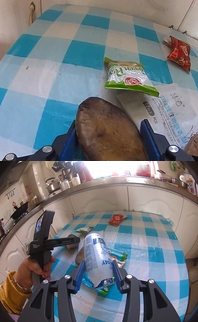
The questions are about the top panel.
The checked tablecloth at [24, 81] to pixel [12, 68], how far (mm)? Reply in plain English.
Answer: From the checked tablecloth at [24, 81] to pixel [12, 68] it is 36 millimetres.
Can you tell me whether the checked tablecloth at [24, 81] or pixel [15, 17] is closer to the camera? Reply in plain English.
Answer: Weighing the checked tablecloth at [24, 81] against pixel [15, 17] for camera distance, the nearer is the checked tablecloth at [24, 81].
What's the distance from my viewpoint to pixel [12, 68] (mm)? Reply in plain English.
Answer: Pixel [12, 68] appears at a camera distance of 159 millimetres.
